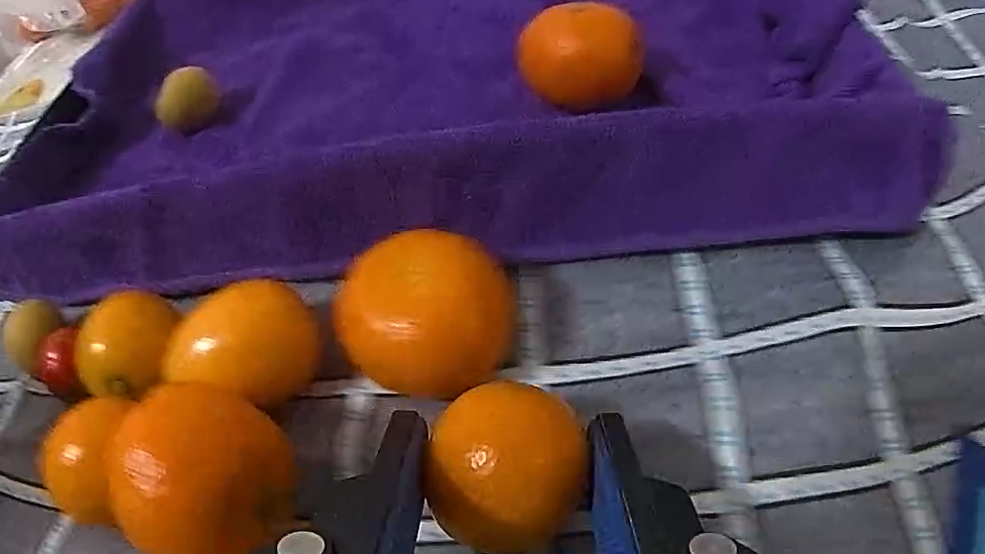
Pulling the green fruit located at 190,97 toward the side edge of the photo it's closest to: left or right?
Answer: Left
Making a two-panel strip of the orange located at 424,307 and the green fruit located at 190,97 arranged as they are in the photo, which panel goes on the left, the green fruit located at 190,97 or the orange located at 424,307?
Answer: The green fruit
